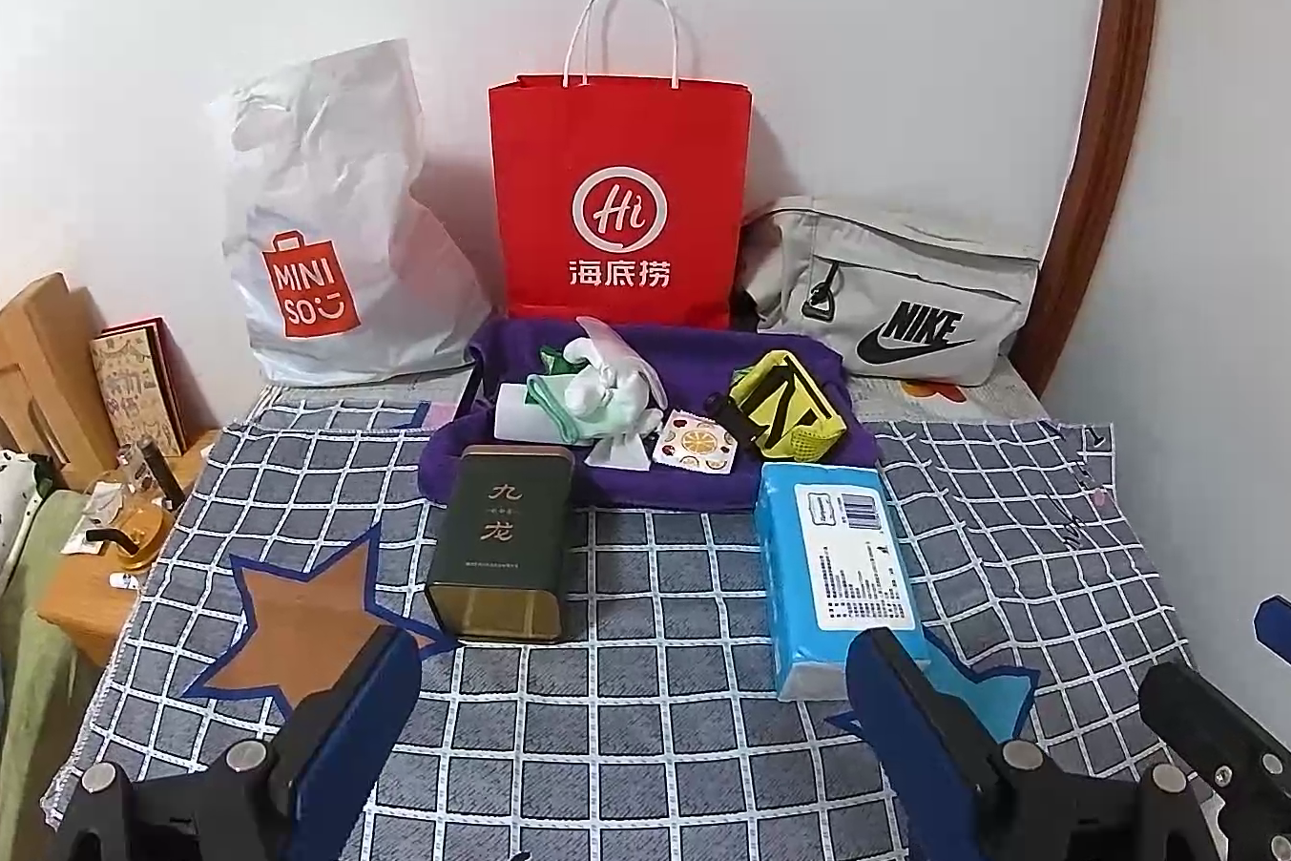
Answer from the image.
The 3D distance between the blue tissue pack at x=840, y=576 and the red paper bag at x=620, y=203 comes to 0.367m.
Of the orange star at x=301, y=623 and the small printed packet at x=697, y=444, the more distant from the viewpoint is the small printed packet.
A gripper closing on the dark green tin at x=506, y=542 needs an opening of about 0.080m.
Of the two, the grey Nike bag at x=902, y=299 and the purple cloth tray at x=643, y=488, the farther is the grey Nike bag.
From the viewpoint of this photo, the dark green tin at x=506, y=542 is 0.339m away.
